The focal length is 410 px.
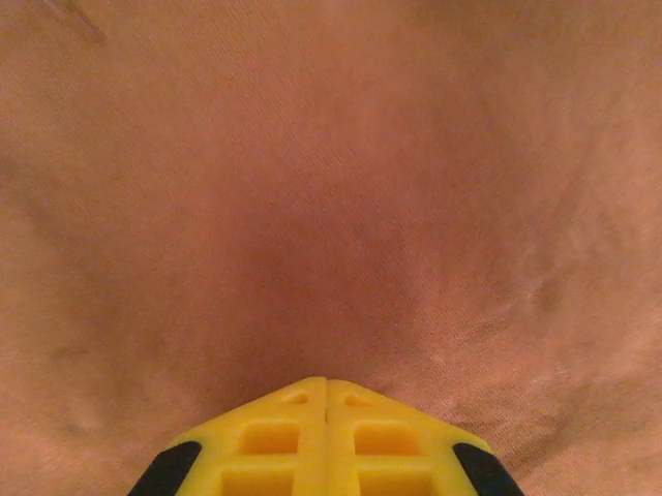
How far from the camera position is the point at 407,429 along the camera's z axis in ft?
0.231

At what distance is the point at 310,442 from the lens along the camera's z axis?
0.212ft

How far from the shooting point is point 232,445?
2.58 inches

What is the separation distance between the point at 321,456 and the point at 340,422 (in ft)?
0.035

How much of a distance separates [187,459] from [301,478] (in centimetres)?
1.8

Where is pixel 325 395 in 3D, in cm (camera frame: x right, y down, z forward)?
(0.0, 2.9, 8.1)

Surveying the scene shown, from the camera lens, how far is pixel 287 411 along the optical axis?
2.95 inches

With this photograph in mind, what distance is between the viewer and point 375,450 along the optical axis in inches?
2.89

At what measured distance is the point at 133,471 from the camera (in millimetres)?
105

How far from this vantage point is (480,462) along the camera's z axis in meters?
0.059

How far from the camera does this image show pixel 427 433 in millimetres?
67

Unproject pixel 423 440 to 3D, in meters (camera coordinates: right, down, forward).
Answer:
(0.016, 0.031, 0.066)

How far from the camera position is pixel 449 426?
70mm

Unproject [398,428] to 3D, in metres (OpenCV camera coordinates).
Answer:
(0.013, 0.031, 0.071)

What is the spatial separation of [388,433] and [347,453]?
0.043 feet

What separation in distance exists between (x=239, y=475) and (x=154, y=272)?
56 millimetres
